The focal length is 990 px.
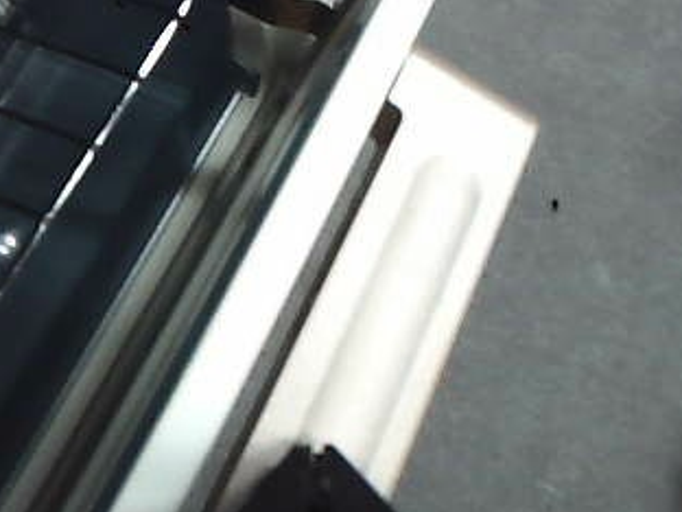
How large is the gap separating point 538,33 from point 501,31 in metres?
0.01

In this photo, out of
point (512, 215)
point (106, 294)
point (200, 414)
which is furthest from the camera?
point (512, 215)

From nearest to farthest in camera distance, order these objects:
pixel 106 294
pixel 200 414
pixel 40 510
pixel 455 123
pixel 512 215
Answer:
pixel 200 414 < pixel 455 123 < pixel 40 510 < pixel 106 294 < pixel 512 215

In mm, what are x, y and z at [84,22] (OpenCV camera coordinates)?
(-88, -79, 339)

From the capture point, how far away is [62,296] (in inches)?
11.92

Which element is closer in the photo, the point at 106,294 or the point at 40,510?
the point at 40,510

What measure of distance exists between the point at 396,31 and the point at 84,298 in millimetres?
194

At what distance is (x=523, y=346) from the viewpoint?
12.91 inches

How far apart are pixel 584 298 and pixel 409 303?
0.671 ft

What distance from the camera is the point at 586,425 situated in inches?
12.44

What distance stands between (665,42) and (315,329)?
0.969 feet

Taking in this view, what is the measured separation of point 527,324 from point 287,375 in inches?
8.29

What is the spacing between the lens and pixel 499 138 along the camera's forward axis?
158 mm

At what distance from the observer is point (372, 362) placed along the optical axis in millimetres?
140

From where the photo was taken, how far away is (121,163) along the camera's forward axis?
0.32 metres

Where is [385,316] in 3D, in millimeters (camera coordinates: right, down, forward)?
(6, 9, 143)

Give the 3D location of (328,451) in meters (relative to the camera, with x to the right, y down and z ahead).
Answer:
(-0.002, 0.025, 0.126)

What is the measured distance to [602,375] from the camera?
32.4cm

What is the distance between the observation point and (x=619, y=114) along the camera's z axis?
1.218 feet

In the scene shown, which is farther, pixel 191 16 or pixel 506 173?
pixel 191 16

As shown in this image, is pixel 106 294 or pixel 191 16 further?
pixel 191 16

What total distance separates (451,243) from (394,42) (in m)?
0.03

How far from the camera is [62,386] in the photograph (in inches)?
11.45
